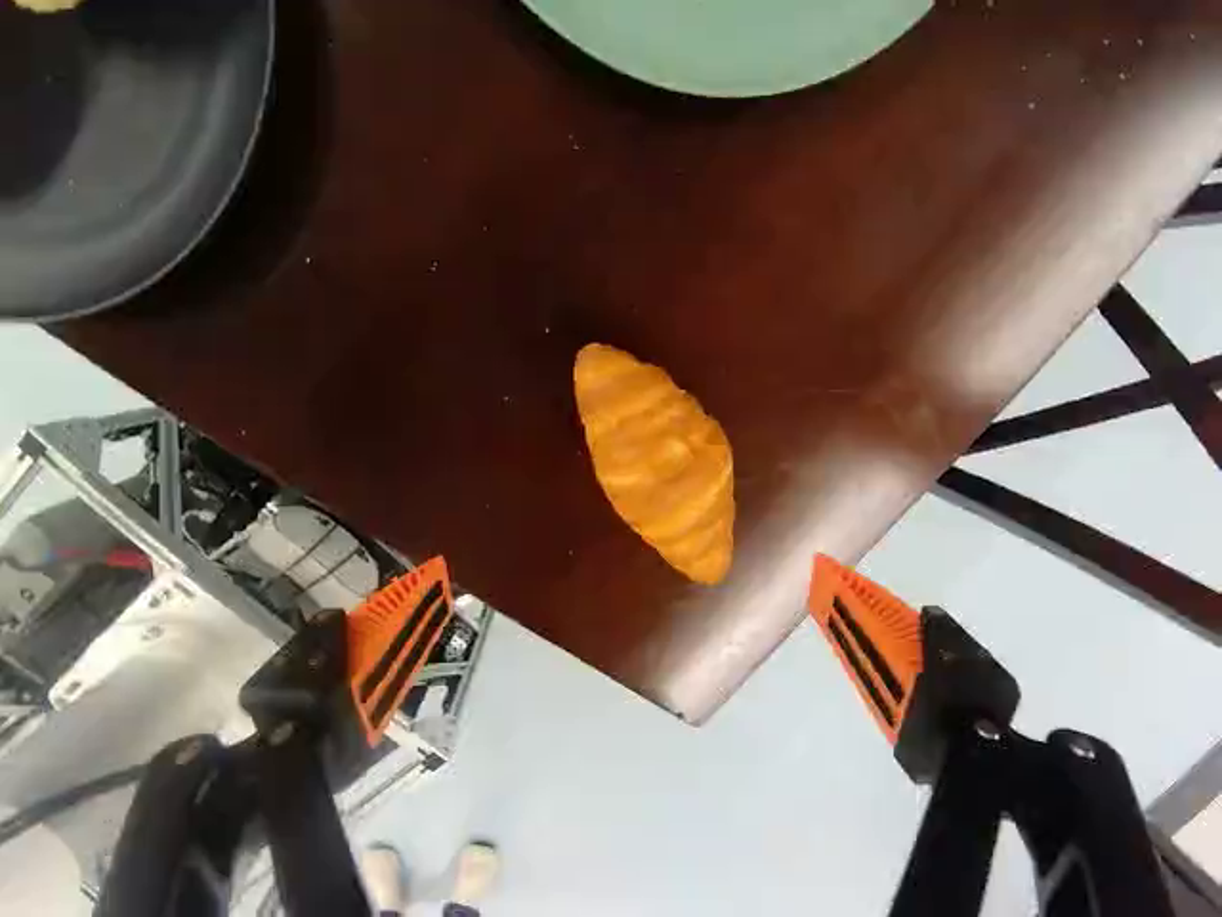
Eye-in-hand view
narrower than 0.026 m, the croissant at (663, 463)? Write 1 for yes and 0 for no.
=> 0
how far the croissant at (663, 463) from the round dark grey plate at (128, 96)
(Unit: m) Leave out the unit.
=> 0.290
How long is the croissant at (663, 463) please in m? Leave out the unit.
=> 0.114
